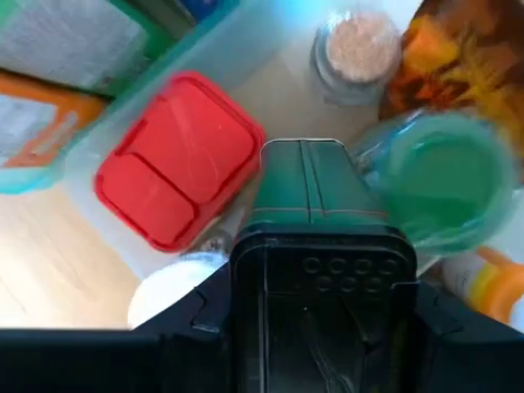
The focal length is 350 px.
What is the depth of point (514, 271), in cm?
14.5
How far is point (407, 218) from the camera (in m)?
0.110
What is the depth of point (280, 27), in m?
0.193
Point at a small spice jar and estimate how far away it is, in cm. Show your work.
Position in the image: (356, 50)
Opposite edges: (311, 57), (400, 57)
Size in pixels = 400 − 311 = 89 px
Real size ≈ 4.0 cm
Distance from the camera = focal length × real size ÷ size in pixels = 350 × 4.0 ÷ 89 = 15.7 cm
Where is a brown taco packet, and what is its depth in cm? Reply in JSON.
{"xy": [481, 64], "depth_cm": 11.8}
